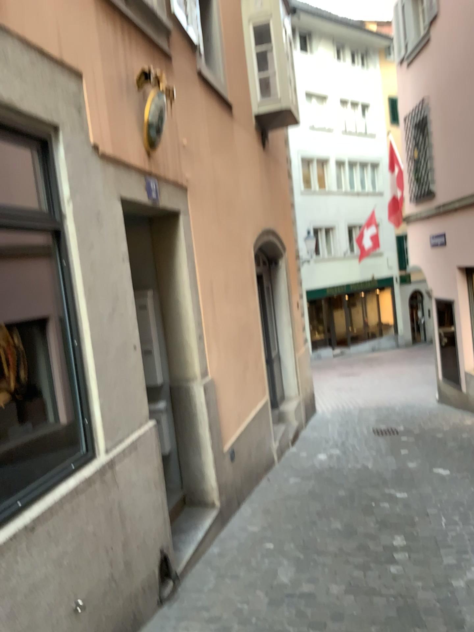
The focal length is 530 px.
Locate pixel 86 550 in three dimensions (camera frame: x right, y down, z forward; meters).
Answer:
(-0.70, 1.09, 2.46)

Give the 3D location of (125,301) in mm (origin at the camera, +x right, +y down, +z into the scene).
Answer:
(-668, -77, 3168)

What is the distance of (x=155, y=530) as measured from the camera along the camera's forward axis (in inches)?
126

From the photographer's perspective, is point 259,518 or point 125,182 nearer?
point 125,182

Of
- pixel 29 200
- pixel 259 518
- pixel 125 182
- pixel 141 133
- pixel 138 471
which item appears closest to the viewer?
pixel 29 200

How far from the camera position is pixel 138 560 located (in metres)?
2.94

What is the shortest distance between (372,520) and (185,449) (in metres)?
1.60

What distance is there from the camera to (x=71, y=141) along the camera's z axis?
2713 mm

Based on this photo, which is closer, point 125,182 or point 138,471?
point 138,471

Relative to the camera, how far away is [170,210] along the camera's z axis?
4.01 meters

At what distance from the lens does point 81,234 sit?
8.93ft

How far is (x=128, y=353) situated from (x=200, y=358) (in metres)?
1.25

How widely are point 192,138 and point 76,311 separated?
2.44 m

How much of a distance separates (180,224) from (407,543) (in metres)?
2.90

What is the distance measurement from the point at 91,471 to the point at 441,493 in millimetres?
3366

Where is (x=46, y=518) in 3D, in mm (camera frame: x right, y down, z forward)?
(-794, 850, 2209)

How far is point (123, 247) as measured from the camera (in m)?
3.19

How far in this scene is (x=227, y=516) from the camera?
456 cm

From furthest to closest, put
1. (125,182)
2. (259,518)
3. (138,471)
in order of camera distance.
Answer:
(259,518), (125,182), (138,471)

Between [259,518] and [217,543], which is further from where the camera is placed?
[259,518]

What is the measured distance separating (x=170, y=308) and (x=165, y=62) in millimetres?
1915

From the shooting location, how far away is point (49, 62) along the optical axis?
101 inches

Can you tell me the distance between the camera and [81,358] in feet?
8.83
